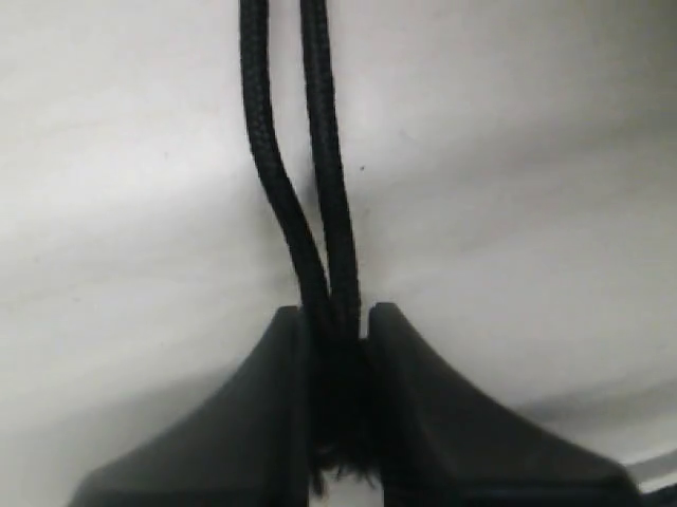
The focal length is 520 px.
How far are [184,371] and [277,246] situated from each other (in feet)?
0.14

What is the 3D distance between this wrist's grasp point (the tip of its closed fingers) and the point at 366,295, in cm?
2.9

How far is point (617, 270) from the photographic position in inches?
5.83

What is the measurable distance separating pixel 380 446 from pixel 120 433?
8.1 cm

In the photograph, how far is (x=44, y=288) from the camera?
0.464 ft

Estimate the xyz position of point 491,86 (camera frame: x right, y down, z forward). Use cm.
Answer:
(4.2, -3.9, 14.2)

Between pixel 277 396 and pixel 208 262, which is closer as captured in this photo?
pixel 277 396

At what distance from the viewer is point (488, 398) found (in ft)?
0.25

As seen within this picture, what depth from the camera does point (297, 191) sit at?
0.14m

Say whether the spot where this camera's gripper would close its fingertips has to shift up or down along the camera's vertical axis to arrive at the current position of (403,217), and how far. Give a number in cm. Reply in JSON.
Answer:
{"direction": "up", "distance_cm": 3.5}

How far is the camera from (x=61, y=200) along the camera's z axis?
0.458 ft

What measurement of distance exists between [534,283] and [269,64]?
0.310 feet

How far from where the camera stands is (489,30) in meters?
0.14

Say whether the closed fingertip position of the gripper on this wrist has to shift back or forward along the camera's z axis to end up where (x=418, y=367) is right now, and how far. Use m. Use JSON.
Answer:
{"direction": "back", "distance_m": 0.033}

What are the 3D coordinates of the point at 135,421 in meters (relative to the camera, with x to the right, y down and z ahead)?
(-0.055, 0.053, 0.145)

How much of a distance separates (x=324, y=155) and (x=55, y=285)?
3.21 inches

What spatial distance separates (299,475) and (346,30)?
10.7 centimetres

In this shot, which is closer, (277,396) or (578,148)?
(277,396)

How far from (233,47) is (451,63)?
0.06 meters

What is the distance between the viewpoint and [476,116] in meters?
0.14

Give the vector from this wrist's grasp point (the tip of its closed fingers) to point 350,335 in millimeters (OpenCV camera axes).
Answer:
(2, -8, 0)

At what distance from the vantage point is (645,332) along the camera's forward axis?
0.15 metres

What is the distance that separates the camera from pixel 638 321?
0.491ft

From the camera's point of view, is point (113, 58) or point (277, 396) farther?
point (113, 58)

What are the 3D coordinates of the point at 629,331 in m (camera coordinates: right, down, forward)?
(0.084, 0.029, 0.150)
